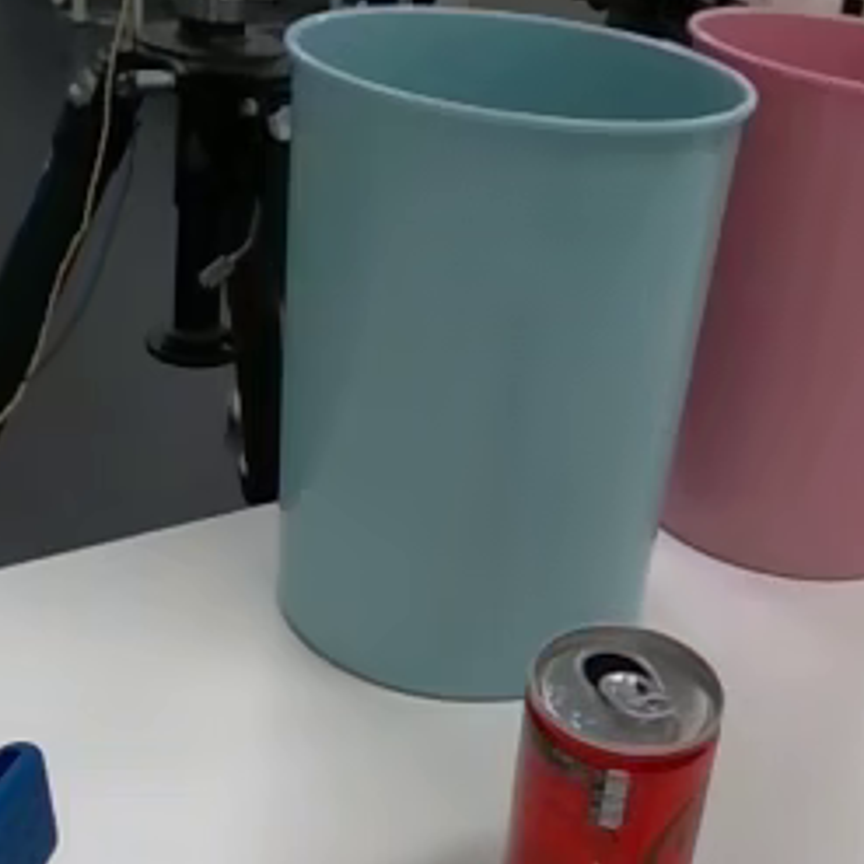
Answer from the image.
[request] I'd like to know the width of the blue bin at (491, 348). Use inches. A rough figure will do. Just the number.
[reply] 6
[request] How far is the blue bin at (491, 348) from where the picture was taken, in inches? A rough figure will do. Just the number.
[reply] 17
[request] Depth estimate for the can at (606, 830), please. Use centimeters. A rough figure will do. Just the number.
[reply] 35
